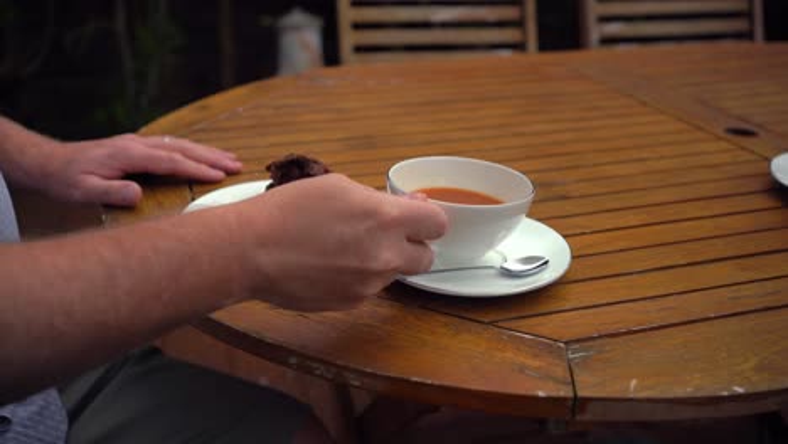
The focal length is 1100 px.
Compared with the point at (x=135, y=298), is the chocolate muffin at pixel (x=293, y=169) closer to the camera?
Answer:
No
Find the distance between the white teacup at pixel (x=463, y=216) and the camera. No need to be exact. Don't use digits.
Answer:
Seventy-five centimetres
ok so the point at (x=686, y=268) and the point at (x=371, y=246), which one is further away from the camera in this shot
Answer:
The point at (x=686, y=268)
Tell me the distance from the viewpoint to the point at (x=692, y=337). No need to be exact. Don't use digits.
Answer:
Seventy-four centimetres
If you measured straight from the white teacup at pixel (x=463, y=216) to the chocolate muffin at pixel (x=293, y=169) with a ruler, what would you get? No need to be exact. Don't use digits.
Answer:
Sixteen centimetres
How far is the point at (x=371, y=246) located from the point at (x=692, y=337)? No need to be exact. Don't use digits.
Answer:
Twenty-three centimetres
